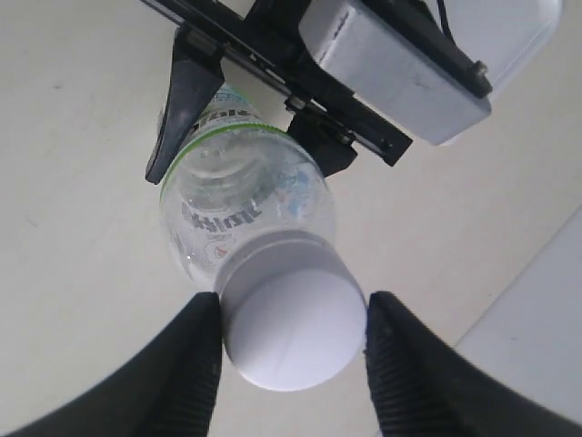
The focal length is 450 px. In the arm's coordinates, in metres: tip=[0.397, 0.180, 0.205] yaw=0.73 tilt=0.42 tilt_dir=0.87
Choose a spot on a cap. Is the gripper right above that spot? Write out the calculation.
Cap: at (291, 332)
Spot straight below the gripper: (295, 327)
Gap right in the image ~ -0.006 m
Gap up in the image ~ 0.005 m
Image right, in the arm's axes = (cos(yaw), sin(yaw)) = (cos(0.73), sin(0.73)) = (0.745, 0.667)
Image up, in the arm's axes = (-sin(yaw), cos(yaw)) = (-0.667, 0.745)
Move = gap right * image right + gap up * image up = -0.006 * (0.745, 0.667) + 0.005 * (-0.667, 0.745) = (-0.008, 0.000) m
Target = tip + move = (0.397, 0.180) + (-0.008, 0.000) = (0.389, 0.180) m
Length of the move = sqrt((-0.008)**2 + 0.000**2) = 0.008 m
Lined up (within 0.02 m)? 0.008 < 0.02, so yes
